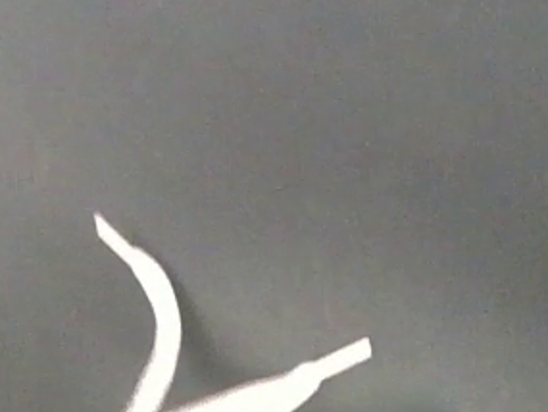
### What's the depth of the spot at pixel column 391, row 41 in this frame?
10.5 in

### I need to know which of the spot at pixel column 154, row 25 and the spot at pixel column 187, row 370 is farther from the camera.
the spot at pixel column 154, row 25

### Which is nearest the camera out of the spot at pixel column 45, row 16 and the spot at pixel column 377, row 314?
the spot at pixel column 377, row 314

